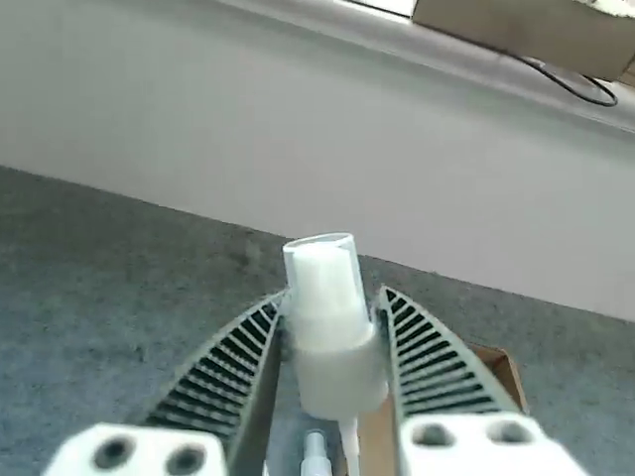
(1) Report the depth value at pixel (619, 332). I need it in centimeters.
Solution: 58.8 centimeters
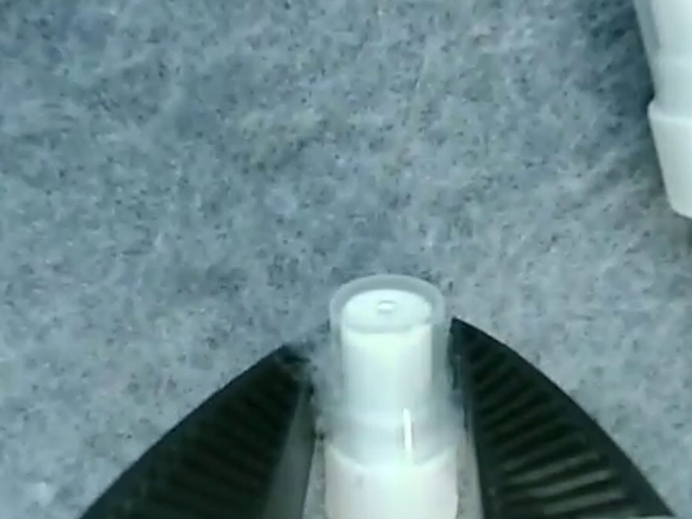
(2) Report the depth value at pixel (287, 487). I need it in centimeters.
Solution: 10.4 centimeters
